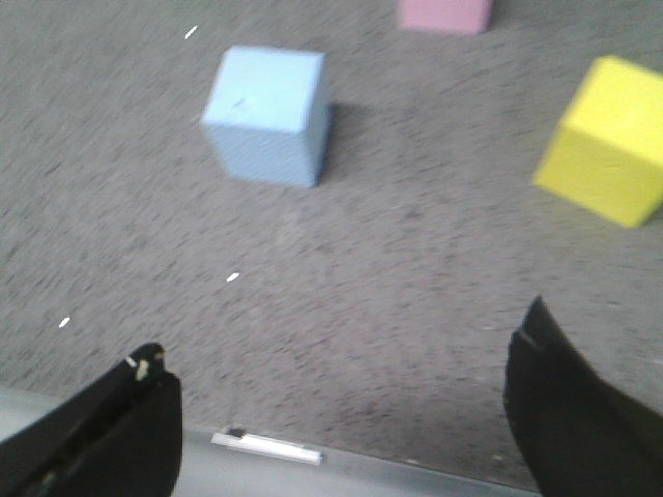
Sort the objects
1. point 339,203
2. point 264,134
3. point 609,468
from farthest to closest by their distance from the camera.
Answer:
point 339,203 → point 264,134 → point 609,468

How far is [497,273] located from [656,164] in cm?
9.7

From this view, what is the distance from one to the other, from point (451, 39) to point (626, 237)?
19.2 cm

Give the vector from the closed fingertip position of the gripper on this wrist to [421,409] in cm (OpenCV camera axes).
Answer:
(4.6, 5.9, 15.3)

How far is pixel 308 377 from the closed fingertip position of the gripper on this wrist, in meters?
0.17

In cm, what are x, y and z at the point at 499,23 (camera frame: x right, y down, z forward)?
(13.2, -16.4, 39.7)

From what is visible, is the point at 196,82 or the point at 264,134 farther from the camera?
the point at 196,82

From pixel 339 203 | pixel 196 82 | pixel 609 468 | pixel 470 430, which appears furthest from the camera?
pixel 196 82

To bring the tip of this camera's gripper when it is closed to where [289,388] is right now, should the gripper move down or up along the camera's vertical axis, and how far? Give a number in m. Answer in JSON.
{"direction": "down", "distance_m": 0.051}

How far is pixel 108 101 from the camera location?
0.38 meters

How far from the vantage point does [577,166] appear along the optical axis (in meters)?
0.29

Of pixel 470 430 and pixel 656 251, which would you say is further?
pixel 656 251

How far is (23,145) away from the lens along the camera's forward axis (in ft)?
1.21

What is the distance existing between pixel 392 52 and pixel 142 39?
0.656 feet

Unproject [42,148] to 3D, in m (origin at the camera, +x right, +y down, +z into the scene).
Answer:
(-0.202, -0.062, 0.365)

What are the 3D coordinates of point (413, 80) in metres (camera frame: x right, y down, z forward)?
(0.063, -0.115, 0.375)

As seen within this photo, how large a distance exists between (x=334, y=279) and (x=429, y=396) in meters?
0.09

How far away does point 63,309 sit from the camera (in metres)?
0.31

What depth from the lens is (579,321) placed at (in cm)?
28.5

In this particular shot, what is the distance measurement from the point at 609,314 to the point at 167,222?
0.27m

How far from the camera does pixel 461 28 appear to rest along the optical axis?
0.39m

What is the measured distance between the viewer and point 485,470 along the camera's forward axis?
255 millimetres

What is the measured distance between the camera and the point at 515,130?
1.140 ft

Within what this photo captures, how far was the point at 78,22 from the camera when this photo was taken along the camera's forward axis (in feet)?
1.41

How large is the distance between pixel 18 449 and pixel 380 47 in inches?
14.76

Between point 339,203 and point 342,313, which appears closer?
point 342,313

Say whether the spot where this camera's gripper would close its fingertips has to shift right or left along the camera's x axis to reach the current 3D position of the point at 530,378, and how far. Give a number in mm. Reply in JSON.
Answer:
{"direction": "right", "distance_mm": 37}
